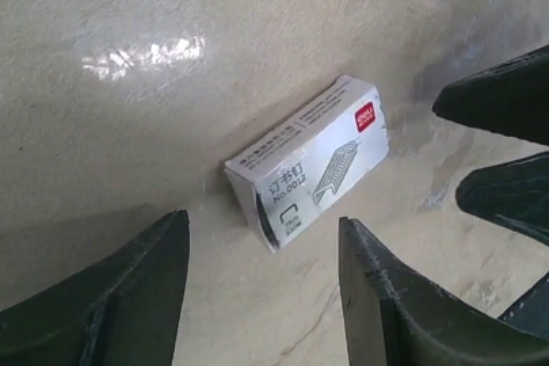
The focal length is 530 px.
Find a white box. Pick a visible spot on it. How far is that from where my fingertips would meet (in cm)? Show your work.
Where the fingertips would meet: pixel (262, 226), depth ≈ 14.8 cm
White box: pixel (297, 171), depth ≈ 16.2 cm
Forward = object depth - fingertip depth = 16.2 - 14.8 = 1.4 cm
Right of the fingertips ≈ 1.0 cm
Down from the fingertips ≈ -1.4 cm
Straight-line distance = √(forward² + right² + down²) = √(1.4² + 1.0² + (-1.4)²) = 2.2 cm
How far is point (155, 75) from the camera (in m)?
0.14
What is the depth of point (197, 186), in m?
0.16
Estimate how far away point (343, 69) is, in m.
0.18
